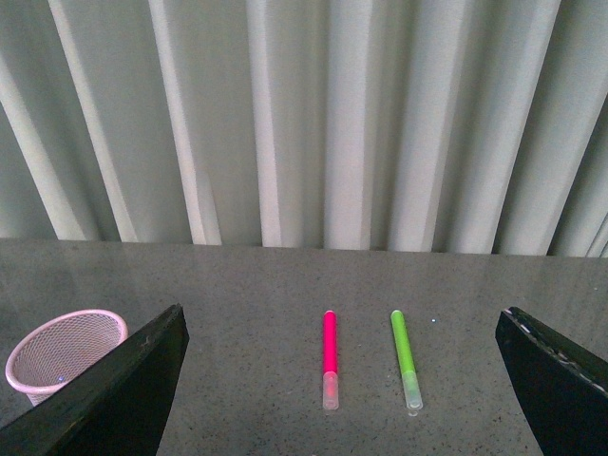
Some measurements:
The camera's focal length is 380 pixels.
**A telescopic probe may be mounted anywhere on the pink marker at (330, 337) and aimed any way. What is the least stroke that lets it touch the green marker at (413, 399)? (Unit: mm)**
69

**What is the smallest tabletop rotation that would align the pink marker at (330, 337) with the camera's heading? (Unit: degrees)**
3

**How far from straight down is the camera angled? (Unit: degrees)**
61

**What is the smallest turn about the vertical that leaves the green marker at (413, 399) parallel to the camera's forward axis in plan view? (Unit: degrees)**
3

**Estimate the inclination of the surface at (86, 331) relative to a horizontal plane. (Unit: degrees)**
69

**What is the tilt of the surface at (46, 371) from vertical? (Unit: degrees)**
12

